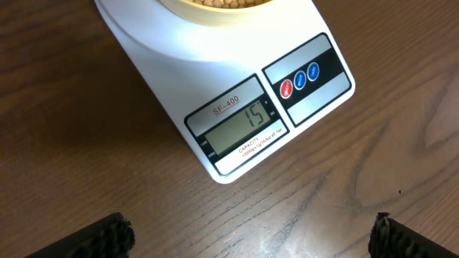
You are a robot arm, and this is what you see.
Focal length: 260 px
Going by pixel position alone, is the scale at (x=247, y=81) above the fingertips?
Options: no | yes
yes
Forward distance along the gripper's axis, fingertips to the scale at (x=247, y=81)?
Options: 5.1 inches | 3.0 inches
5.1 inches
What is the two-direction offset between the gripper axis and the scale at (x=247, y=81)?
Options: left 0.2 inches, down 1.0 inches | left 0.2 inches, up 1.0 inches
left 0.2 inches, up 1.0 inches
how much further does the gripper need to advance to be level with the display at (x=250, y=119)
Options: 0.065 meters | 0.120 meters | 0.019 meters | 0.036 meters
0.120 meters
